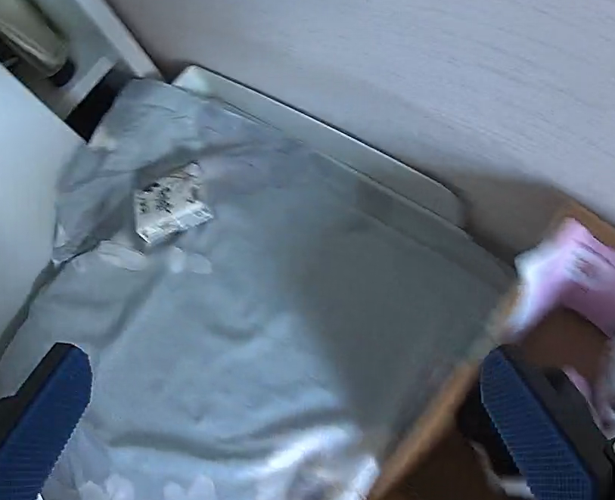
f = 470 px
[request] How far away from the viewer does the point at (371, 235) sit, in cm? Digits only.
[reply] 32.4
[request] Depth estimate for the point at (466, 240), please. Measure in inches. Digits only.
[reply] 11.8
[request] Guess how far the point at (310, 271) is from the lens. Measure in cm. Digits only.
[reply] 32.7
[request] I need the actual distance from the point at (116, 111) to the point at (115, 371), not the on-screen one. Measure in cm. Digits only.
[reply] 23.0
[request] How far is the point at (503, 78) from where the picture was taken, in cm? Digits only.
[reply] 20.0
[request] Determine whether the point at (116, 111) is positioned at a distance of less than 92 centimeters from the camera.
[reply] Yep.
